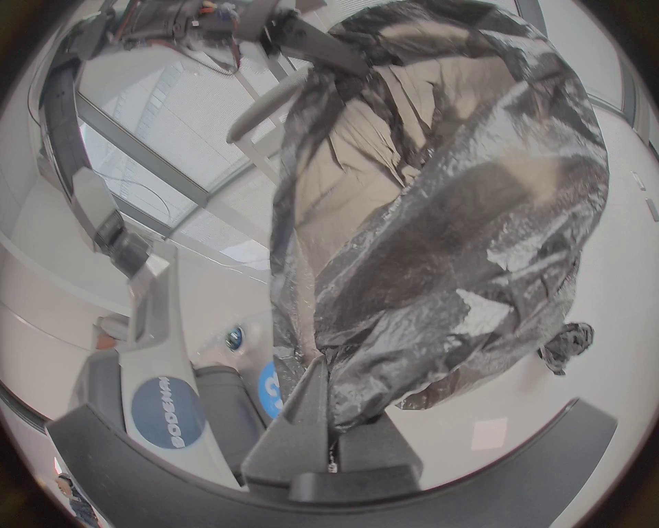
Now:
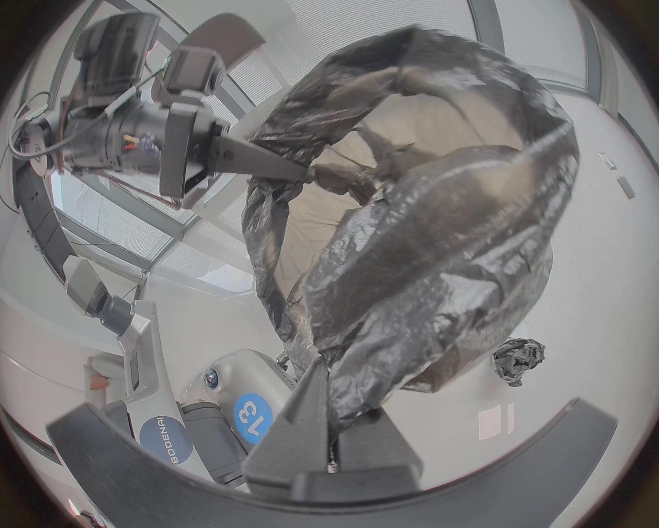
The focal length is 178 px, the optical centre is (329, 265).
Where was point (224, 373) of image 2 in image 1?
[252, 334]
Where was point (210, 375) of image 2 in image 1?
[233, 335]
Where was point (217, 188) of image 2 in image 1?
[270, 128]
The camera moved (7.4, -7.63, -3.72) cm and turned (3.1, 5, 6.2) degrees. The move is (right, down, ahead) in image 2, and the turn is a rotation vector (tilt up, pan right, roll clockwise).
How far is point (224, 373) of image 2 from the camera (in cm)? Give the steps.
In image 1: (252, 334)
Lens distortion: too large to triangulate
Estimated depth ~ 31.6 cm
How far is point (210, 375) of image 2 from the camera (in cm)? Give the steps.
In image 1: (233, 335)
Lens distortion: too large to triangulate
Estimated depth ~ 31.1 cm
